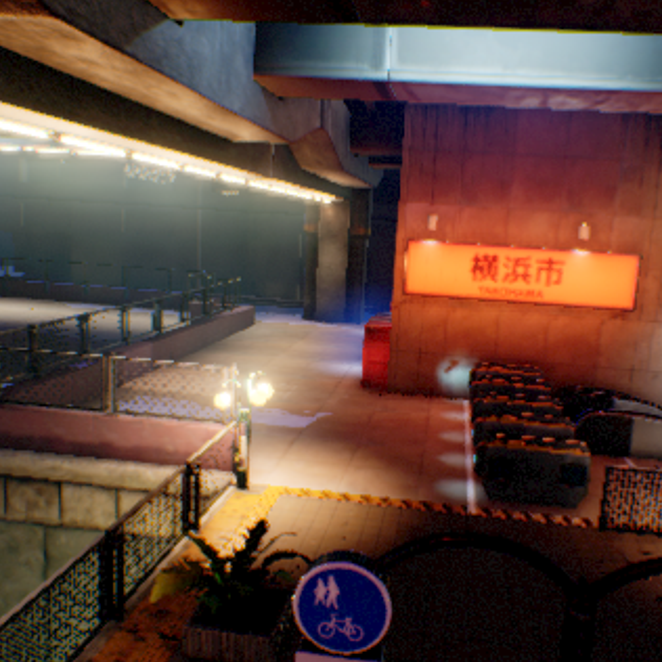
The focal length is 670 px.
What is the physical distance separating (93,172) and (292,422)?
3661 cm

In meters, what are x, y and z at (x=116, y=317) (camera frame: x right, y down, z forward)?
(-10.19, -0.60, 33.09)

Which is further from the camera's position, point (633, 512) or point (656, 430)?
point (656, 430)

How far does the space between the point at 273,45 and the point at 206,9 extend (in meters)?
3.87

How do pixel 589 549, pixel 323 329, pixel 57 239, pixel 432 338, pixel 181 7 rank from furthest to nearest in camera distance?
pixel 57 239 > pixel 323 329 > pixel 432 338 > pixel 589 549 > pixel 181 7

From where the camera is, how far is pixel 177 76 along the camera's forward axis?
9381 millimetres

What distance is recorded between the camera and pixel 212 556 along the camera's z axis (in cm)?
812

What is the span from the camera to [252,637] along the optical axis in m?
7.59

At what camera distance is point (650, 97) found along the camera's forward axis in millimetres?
11781

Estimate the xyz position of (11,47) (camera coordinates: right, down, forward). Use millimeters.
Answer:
(-3628, -3244, 8042)

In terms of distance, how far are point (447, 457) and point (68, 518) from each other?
8.11 meters

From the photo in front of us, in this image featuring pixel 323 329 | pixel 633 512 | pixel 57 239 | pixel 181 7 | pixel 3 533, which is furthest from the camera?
pixel 57 239

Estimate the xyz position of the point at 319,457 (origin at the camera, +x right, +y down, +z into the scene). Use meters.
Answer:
(-0.21, 2.79, 14.68)

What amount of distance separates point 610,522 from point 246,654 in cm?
693

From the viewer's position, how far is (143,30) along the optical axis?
329 inches

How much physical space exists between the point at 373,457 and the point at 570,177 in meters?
10.3

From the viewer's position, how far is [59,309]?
3485 cm

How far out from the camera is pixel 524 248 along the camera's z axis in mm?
19279

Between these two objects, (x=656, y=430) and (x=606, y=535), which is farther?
(x=656, y=430)

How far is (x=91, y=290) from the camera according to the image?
37.5m

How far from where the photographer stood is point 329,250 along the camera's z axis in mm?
34039

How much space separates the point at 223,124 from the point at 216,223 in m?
35.3

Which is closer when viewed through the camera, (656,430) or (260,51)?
(260,51)
